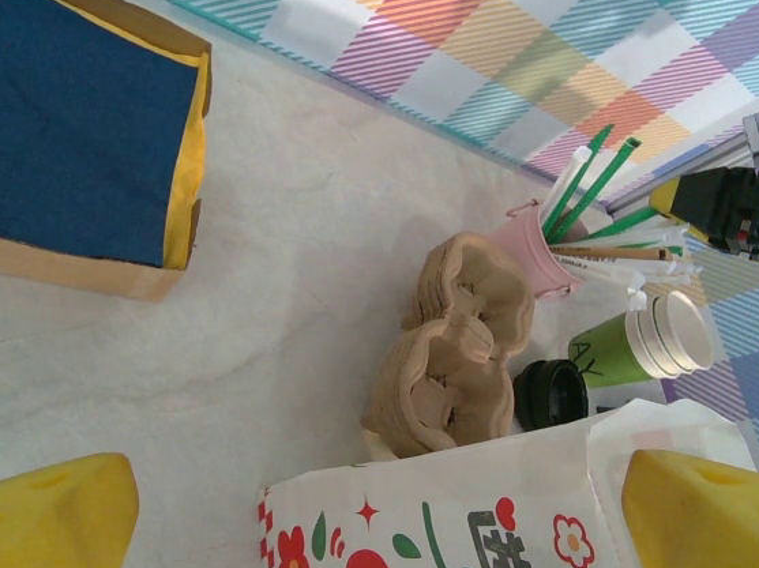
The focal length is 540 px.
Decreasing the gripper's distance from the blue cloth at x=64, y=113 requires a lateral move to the left.
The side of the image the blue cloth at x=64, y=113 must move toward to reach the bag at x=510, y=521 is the right.
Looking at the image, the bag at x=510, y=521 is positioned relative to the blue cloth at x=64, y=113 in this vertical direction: down.
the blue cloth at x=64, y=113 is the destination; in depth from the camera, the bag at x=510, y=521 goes farther
